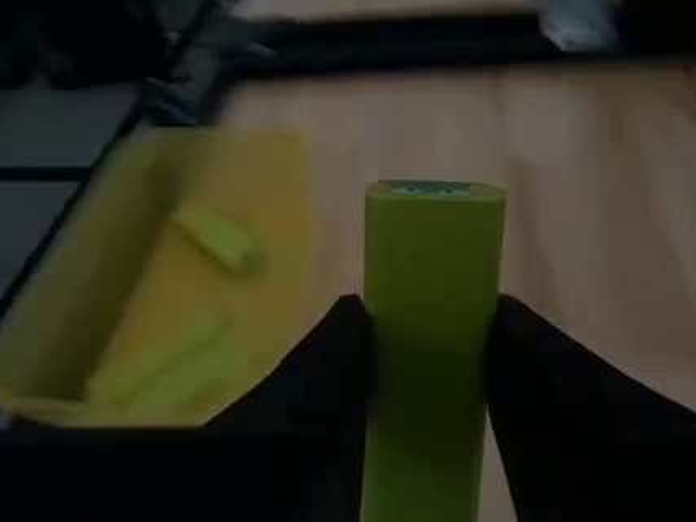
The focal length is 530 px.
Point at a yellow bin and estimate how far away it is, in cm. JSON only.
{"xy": [125, 282], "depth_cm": 32.8}
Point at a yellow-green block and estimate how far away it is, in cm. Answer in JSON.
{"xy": [434, 220], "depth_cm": 9.2}
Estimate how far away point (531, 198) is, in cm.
34.6
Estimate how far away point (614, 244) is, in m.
0.314
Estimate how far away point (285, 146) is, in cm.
32.6
